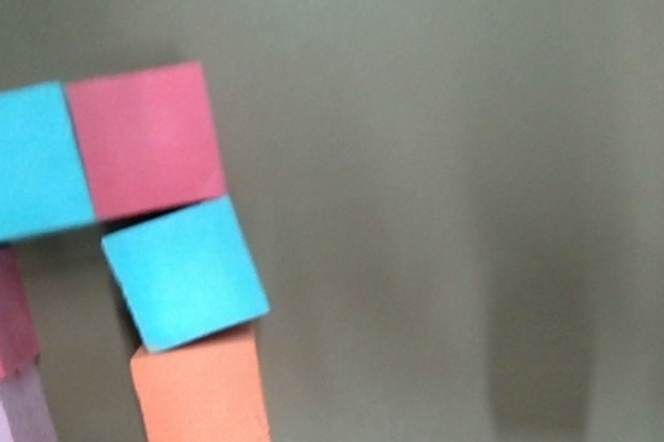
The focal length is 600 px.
Which 3D move takes the pink block @ 144,123 to the orange block @ 199,391, stated as camera left/right, up/down and forward/back distances?
[A] 2.0 cm right; 12.0 cm down; 2.1 cm forward [B] 2.0 cm left; 12.0 cm down; 2.1 cm forward [C] 2.0 cm right; 12.0 cm up; 2.1 cm forward [D] 2.0 cm left; 12.0 cm up; 2.1 cm forward
-> A
Do you think the pink block @ 144,123 is narrow enough for the gripper fingers if they open to 4 cm?
[A] No [B] Yes
-> A
Which vertical direction in the frame gets the light blue block @ 3,145 over to the orange block @ 199,391?
[A] up [B] down
-> B
